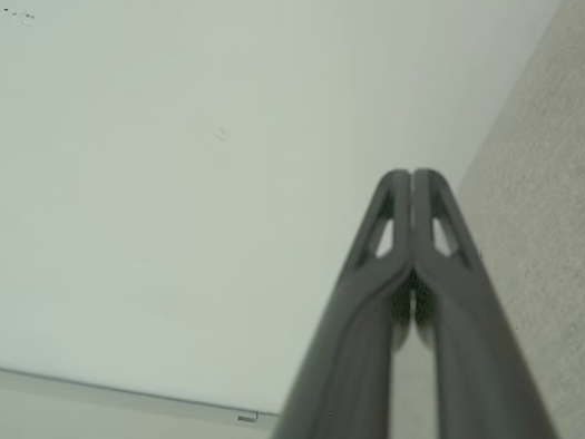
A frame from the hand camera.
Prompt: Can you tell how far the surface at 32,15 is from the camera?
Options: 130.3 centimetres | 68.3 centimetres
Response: 68.3 centimetres

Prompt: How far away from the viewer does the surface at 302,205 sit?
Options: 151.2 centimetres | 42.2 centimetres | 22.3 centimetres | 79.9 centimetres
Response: 79.9 centimetres

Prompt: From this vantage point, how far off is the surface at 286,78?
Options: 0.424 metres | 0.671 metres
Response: 0.671 metres

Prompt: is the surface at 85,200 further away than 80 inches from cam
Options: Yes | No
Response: No

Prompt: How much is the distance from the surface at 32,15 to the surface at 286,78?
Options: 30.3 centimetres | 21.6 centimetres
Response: 30.3 centimetres

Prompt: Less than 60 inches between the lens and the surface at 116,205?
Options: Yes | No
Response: Yes

